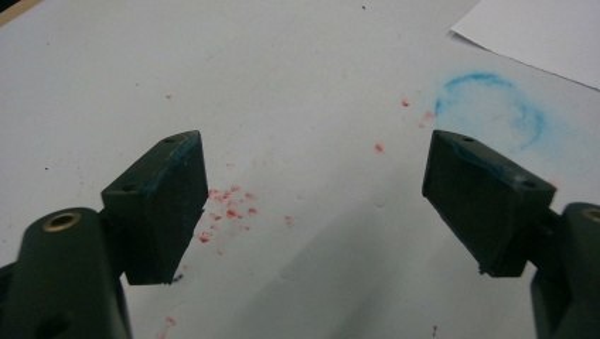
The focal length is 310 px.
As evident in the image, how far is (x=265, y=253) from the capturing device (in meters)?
0.135

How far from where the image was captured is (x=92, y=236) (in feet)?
0.211

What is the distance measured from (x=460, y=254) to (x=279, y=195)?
0.080 meters

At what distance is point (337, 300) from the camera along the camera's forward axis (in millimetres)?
120

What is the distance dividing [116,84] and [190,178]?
16.8 centimetres

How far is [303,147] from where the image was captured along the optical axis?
0.157 metres

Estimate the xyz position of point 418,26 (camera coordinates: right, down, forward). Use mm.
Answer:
(70, -85, 181)

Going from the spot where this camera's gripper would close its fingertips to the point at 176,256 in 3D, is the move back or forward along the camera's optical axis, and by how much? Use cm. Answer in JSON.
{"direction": "back", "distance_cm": 2.3}

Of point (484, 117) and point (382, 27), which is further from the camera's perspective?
point (382, 27)

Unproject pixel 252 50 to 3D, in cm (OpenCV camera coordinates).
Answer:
(-3.1, -7.9, 20.2)

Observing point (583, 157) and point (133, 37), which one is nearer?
point (583, 157)

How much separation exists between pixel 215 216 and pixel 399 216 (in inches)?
3.36

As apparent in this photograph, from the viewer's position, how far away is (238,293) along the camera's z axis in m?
0.129

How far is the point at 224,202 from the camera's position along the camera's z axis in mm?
152

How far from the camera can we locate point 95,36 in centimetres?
25.3

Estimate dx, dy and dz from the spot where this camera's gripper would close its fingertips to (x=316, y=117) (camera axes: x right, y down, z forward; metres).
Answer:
(0.004, -0.023, 0.057)

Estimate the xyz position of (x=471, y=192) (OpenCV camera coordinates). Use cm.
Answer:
(4.7, 0.6, 8.4)

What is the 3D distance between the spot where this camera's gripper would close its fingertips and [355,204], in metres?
0.041

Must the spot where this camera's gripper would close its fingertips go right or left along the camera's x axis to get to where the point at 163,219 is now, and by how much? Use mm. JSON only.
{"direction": "left", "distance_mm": 39}

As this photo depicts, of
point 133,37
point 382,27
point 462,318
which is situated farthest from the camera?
point 133,37

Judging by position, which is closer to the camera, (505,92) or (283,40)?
(505,92)

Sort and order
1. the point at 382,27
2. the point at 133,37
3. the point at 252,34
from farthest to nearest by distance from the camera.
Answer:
the point at 133,37, the point at 252,34, the point at 382,27

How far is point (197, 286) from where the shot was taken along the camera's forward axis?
134 millimetres

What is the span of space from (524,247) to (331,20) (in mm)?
174

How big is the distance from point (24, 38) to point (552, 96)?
1.306 ft

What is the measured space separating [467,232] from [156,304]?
0.127 m

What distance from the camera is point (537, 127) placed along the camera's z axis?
137mm
